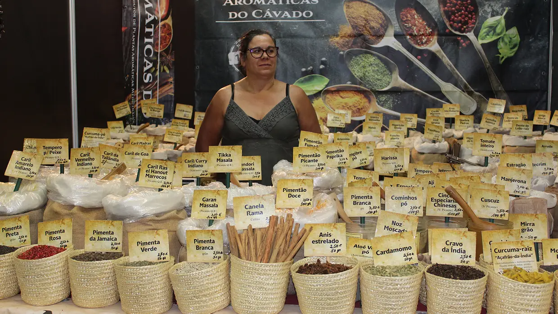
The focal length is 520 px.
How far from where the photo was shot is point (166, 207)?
1826 mm

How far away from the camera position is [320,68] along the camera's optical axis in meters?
5.26

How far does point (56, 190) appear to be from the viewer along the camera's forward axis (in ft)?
6.11

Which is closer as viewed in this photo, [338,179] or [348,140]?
[338,179]

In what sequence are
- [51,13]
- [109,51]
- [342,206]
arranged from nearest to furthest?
[342,206] → [51,13] → [109,51]

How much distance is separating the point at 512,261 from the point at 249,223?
2.64 feet

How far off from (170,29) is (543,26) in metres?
3.68

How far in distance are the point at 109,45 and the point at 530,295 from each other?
4546mm

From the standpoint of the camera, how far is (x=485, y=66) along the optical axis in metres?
5.10

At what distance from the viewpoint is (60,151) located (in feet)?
7.22

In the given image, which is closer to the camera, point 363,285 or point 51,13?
point 363,285

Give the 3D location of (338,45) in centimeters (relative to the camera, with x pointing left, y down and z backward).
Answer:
(-60, -113, -523)

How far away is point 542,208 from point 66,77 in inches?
141

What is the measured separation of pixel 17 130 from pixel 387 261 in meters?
2.85

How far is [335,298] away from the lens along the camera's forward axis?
1.48 m

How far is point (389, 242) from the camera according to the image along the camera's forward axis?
1.54m

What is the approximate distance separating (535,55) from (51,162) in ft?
15.1

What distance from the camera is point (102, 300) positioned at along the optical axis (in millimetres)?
1626

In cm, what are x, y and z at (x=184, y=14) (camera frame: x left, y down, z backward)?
(98, -148, -536)

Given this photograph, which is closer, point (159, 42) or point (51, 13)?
point (51, 13)

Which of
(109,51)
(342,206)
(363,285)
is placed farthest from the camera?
(109,51)

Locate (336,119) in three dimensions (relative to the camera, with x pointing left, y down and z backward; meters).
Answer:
(-0.42, -0.28, -3.82)

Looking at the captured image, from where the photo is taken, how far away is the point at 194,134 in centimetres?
437
